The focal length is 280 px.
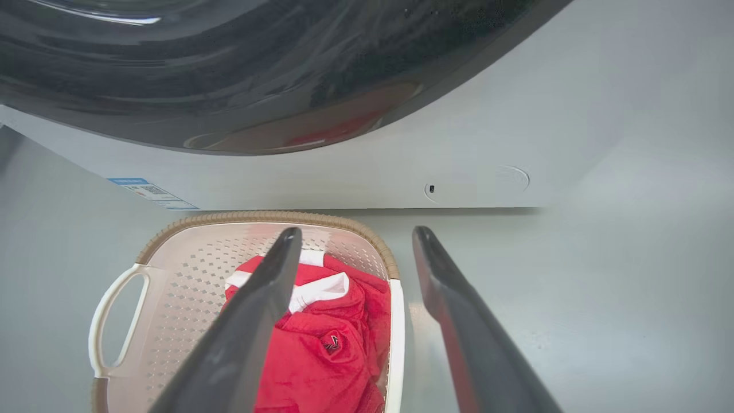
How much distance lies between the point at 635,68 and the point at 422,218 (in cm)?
26.7

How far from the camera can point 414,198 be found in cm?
35.2

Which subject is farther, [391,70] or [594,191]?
[594,191]

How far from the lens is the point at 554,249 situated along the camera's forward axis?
352mm

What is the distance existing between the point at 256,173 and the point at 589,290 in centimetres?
41.5

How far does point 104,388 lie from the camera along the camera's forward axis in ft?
0.832

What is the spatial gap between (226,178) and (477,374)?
1.185 feet

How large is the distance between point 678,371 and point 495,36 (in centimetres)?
38.5

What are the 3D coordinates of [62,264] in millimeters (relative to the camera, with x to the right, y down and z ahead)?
(-644, 73, 567)

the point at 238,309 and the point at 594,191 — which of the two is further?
the point at 594,191

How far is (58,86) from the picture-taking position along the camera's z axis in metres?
0.188

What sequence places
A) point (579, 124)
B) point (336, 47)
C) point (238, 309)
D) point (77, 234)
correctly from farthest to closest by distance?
point (77, 234) > point (579, 124) > point (336, 47) > point (238, 309)

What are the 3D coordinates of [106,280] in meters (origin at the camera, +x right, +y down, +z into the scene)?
(-0.492, 0.096, 0.518)

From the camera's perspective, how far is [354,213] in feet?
1.435

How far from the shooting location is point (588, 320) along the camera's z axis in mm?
314

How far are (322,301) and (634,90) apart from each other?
30.2 centimetres

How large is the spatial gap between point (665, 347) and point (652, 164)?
0.236 m

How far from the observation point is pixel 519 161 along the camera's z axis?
270 millimetres

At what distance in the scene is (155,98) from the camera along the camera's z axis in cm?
18.4

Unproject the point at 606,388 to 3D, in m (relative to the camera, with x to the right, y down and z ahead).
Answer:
(0.252, 0.167, 0.286)

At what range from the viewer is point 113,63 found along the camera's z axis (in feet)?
0.561

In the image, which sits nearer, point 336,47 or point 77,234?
point 336,47

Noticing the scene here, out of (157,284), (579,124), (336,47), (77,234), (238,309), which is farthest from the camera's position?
(77,234)
